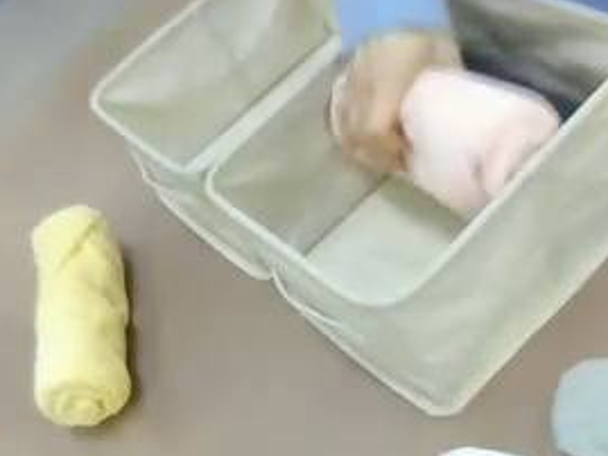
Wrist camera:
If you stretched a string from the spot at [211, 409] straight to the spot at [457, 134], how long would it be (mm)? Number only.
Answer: 303
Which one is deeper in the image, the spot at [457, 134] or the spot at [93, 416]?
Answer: spot at [93, 416]
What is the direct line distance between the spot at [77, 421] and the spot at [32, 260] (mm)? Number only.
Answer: 281
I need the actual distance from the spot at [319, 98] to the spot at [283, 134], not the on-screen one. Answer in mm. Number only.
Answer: 42
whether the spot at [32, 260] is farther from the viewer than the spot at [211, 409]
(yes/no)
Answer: yes
